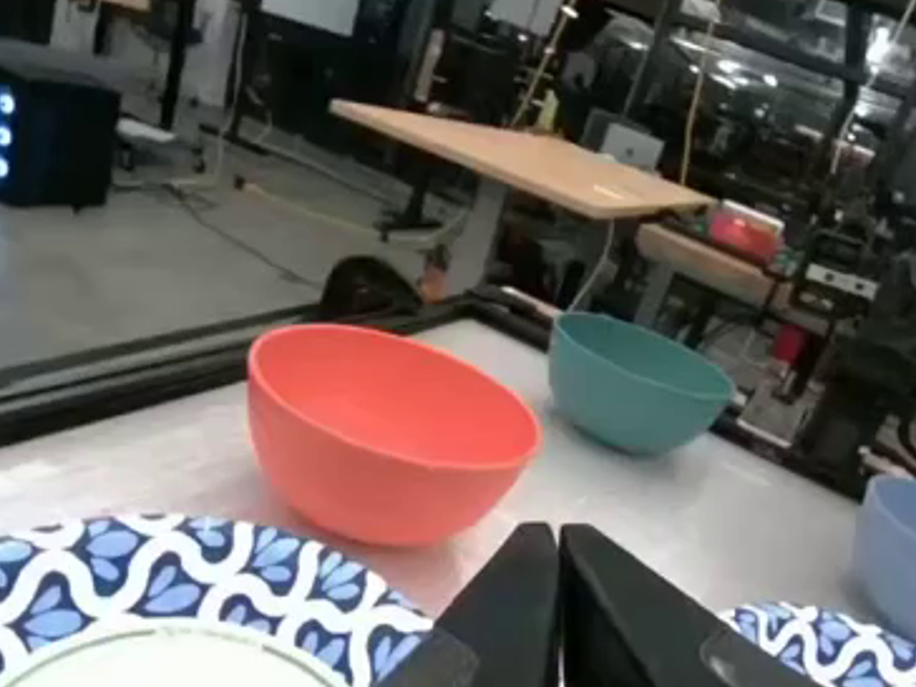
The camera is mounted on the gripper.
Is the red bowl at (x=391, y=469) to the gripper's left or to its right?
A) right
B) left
B
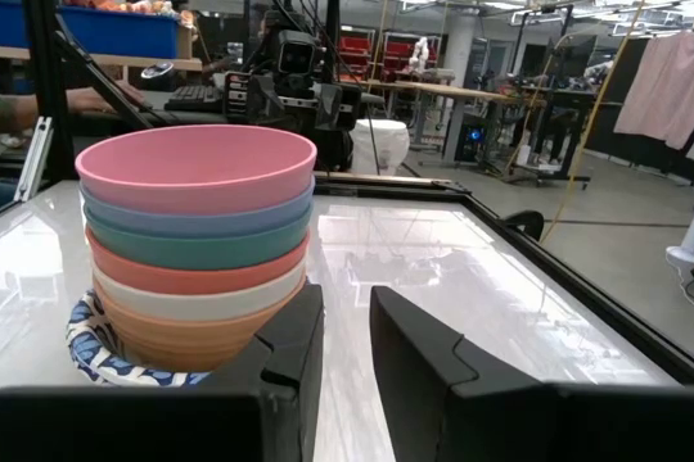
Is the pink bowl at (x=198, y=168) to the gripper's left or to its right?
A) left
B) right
A
